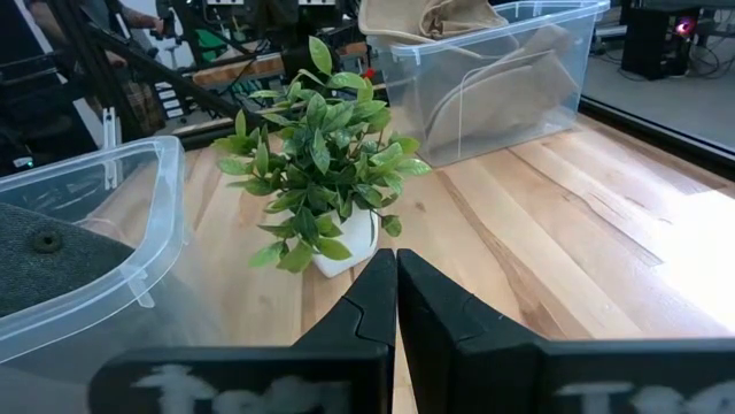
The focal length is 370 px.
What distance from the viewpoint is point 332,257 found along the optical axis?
25.4cm

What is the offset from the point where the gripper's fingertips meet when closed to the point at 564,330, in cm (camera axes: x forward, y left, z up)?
(13.3, -11.9, -6.3)

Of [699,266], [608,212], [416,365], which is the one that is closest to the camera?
[416,365]

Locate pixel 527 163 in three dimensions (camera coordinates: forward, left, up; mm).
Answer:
(439, -191, 49)

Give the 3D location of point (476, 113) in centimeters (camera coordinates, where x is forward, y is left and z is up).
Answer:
(44.5, -13.1, 11.0)

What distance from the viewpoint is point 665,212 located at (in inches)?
12.66

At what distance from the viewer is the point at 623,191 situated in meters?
0.359

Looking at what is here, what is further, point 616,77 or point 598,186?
point 616,77

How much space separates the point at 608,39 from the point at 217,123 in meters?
4.773

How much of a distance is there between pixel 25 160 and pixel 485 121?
0.848 m

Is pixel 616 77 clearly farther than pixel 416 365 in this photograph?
Yes

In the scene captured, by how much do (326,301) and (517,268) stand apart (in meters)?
0.155

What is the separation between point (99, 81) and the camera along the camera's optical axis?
632 millimetres

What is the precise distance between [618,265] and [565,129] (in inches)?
10.78

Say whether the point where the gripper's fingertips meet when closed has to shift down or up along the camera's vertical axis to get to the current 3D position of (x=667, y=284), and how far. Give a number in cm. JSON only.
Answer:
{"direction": "down", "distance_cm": 3.7}

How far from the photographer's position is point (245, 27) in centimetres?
50.4

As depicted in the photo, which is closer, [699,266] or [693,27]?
[699,266]

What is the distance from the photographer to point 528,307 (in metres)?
0.262

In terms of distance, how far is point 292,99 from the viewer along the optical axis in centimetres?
27.9

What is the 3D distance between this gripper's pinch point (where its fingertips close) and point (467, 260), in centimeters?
22.2

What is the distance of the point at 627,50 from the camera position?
3286 mm

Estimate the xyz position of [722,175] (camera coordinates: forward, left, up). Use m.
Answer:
(0.350, -0.338, 0.028)

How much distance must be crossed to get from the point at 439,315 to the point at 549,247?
283 millimetres

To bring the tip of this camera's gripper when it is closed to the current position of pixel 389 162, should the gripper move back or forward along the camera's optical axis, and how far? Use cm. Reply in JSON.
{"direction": "forward", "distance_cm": 16.3}

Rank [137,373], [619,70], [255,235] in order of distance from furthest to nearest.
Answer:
[619,70], [255,235], [137,373]

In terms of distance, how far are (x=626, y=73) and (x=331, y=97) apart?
3886mm

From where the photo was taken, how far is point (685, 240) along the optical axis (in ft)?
0.952
